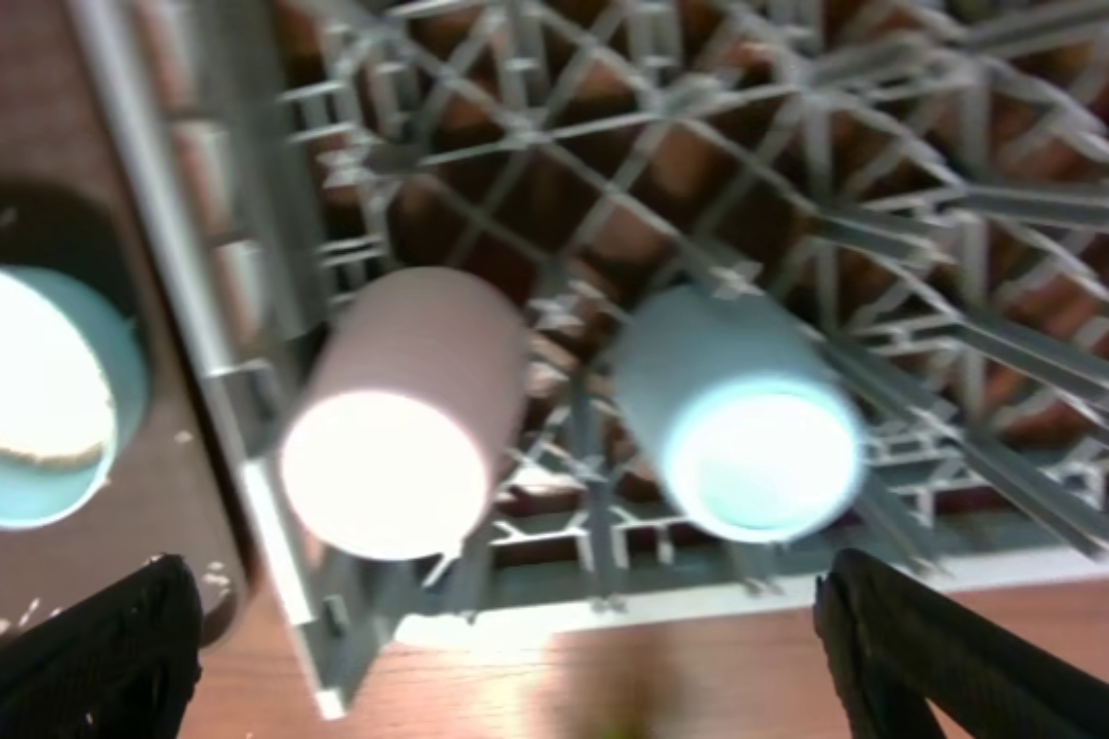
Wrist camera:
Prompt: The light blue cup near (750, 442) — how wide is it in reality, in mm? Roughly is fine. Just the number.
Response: 60

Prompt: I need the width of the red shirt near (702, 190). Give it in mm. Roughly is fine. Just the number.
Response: Not in frame

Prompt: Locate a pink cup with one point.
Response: (397, 411)

